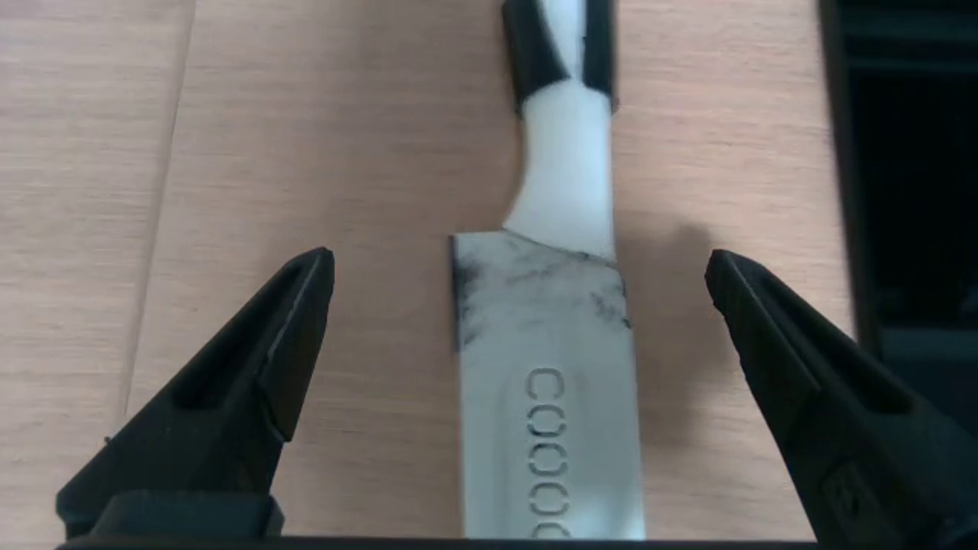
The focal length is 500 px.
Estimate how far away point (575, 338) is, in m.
0.130
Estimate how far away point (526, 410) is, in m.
0.126
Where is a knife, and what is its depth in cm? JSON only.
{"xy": [552, 457], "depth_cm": 12.3}
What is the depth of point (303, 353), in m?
0.101
